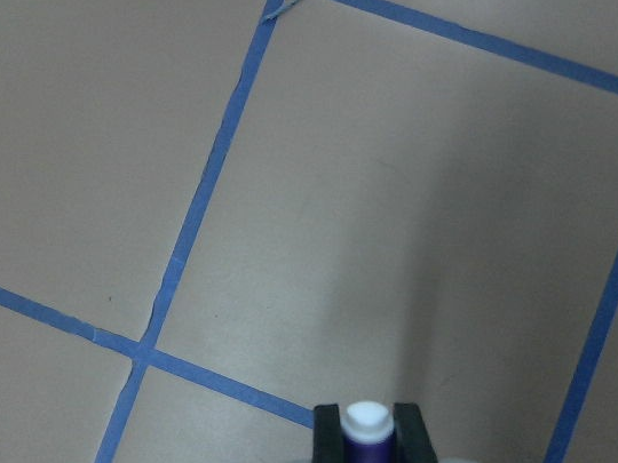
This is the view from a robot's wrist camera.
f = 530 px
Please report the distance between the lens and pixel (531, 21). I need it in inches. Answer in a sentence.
The z-distance from the camera to pixel (531, 21) is 12.1in.

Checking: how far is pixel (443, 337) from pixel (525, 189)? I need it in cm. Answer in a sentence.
Pixel (525, 189) lies at a distance from pixel (443, 337) of about 9.7cm.

